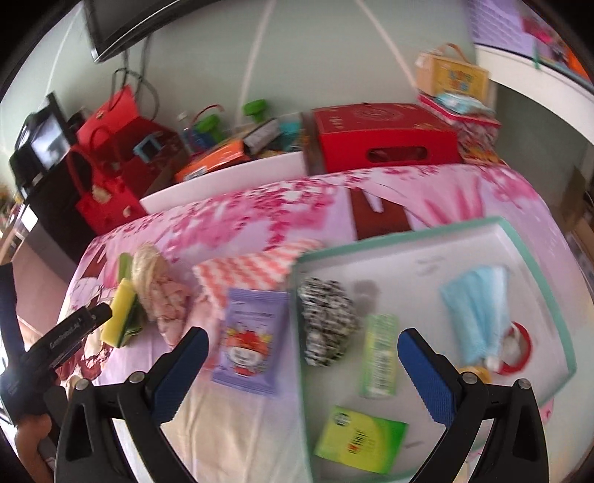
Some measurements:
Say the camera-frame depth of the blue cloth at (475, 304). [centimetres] Roughly 16.1 centimetres from the viewpoint.
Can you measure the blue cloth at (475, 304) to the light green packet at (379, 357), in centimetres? It's about 10.8 centimetres.
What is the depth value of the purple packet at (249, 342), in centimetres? About 20.5 centimetres from the camera.
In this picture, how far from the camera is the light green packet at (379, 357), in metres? 0.150 metres from the camera.
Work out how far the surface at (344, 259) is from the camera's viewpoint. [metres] Close to 0.259 metres.
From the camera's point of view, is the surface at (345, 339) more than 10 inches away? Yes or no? No
